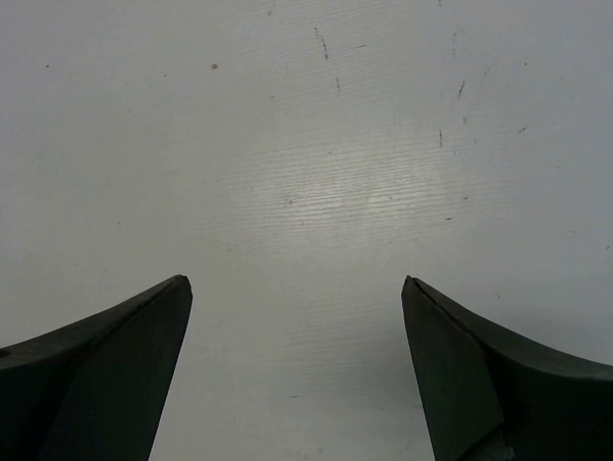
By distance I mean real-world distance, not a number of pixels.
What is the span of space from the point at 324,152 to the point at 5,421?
0.324 metres

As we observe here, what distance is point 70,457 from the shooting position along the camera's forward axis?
7.8cm

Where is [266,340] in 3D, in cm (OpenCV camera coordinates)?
(-3.7, 10.2, 37.0)

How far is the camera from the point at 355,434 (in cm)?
34.5

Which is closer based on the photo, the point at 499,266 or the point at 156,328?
the point at 156,328

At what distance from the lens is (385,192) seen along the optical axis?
347 millimetres

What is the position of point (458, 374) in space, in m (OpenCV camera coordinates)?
(0.036, 0.034, 0.093)

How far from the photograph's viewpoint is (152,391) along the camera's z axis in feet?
0.376

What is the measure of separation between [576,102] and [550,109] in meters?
0.019

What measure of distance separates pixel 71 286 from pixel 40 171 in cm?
13.4

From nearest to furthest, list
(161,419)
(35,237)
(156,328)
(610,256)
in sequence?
(156,328), (610,256), (161,419), (35,237)

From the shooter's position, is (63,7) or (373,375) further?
(63,7)

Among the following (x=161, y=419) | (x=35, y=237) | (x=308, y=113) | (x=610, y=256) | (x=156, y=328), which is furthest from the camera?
(x=35, y=237)

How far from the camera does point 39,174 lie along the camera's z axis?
44.8 centimetres

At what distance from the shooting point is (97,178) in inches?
16.82

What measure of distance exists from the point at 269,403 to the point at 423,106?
0.984ft

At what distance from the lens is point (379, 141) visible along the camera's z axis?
35.0cm

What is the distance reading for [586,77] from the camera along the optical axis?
310mm

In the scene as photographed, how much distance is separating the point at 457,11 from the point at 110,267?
16.14 inches

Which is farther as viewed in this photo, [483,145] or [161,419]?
[161,419]

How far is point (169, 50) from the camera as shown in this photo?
0.410 metres

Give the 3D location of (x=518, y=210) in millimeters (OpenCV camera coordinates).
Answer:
(172, -16, 318)

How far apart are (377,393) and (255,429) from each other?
0.123 meters
